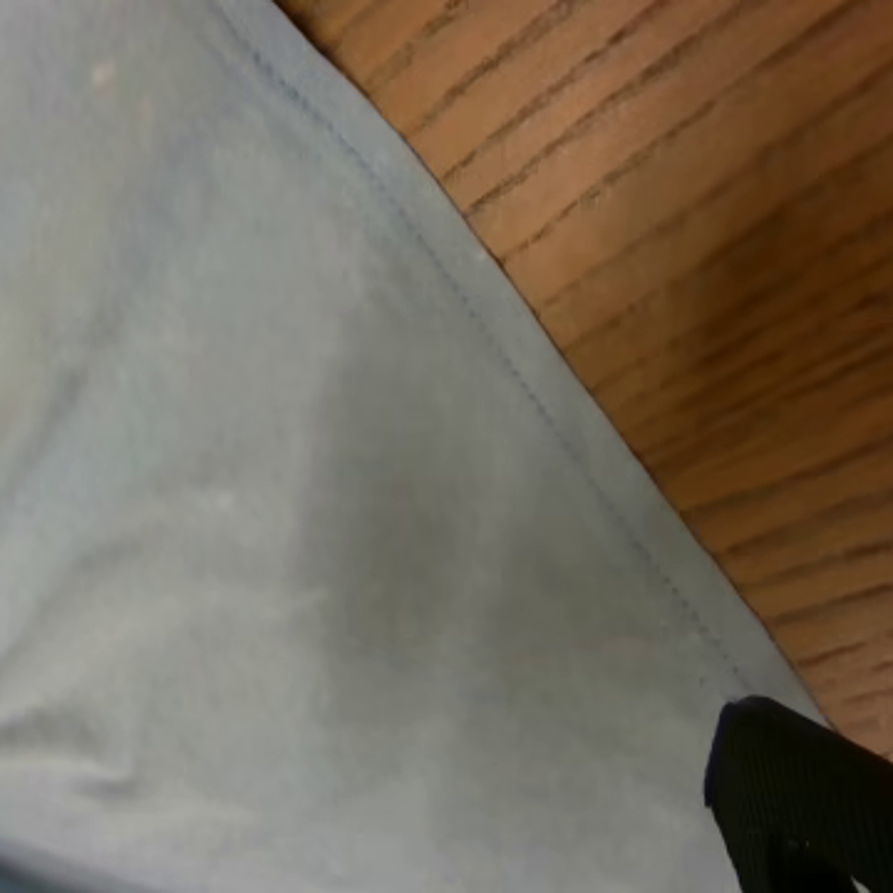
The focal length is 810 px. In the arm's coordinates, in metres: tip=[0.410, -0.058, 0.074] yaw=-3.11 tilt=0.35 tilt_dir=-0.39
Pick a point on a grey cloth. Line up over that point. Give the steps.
Grey cloth: pixel (80, 425)
Going straight down, the gripper lands at: (462, 505)
Error right in the image ≈ -0.095 m
Error up in the image ≈ 0.008 m
Image right, in the arm's axes = (cos(yaw), sin(yaw)) = (cos(-3.11), sin(-3.11)) = (-1.000, -0.032)
Image up, in the arm's axes = (-sin(yaw), cos(yaw)) = (0.032, -1.000)
Move = error right × image right + error up × image up = -0.095 × (-1.000, -0.032) + 0.008 × (0.032, -1.000) = (0.095, -0.005) m
Goal = tip + move = (0.410, -0.058) + (0.095, -0.005) = (0.505, -0.063) m
Length of the move = √(0.095² + (-0.005)²) = 0.095 m
Lined up to begin with (within 0.02 m)? 0.095 ≥ 0.02, so no
